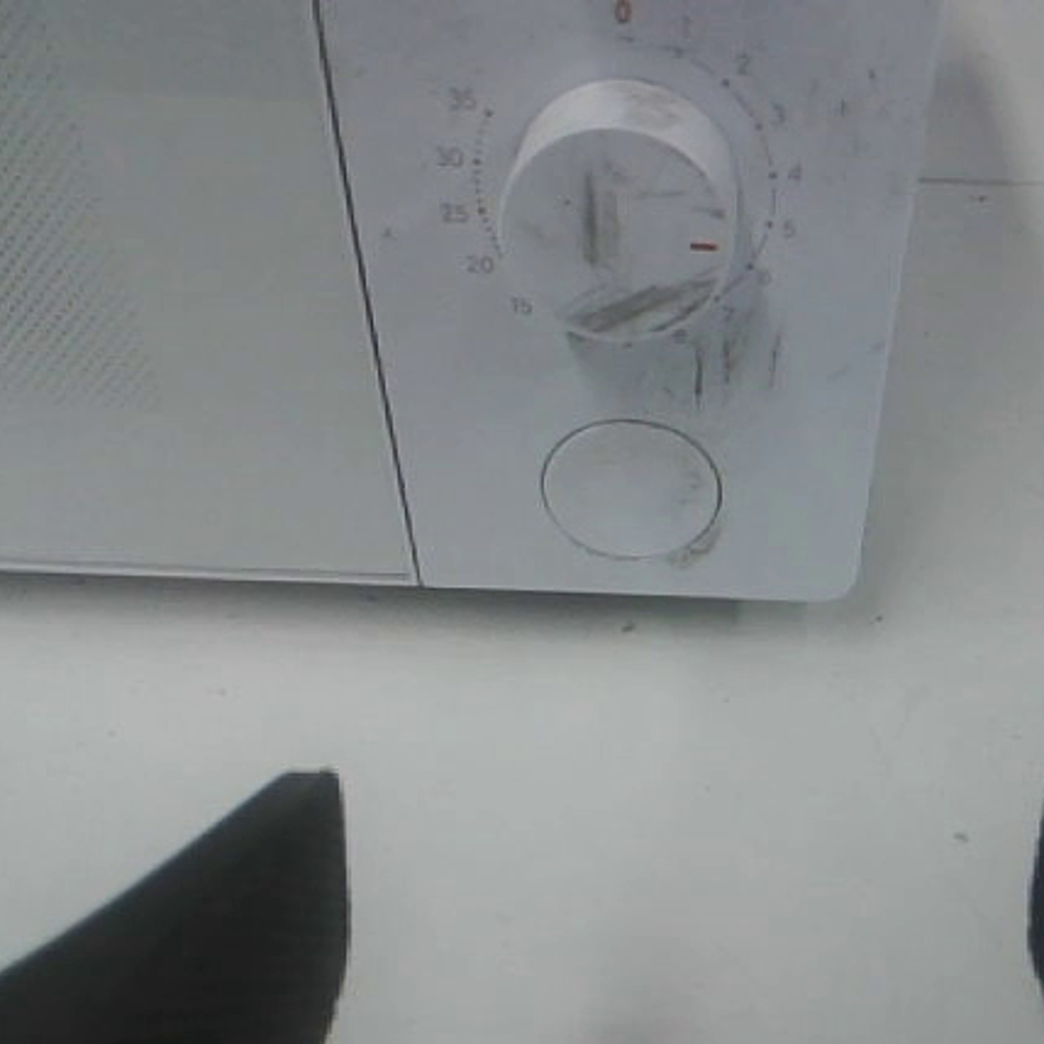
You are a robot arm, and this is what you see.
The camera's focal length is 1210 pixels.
- Would the robot find the round button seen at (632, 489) too wide for its fingers, which open to 7 cm?
- no
- Along the camera's axes, how far is it from the round button seen at (632, 489) to the microwave seen at (481, 293) in each of left/right, up/down and forward/back?
- left 2.5 cm; up 3.3 cm; back 2.6 cm
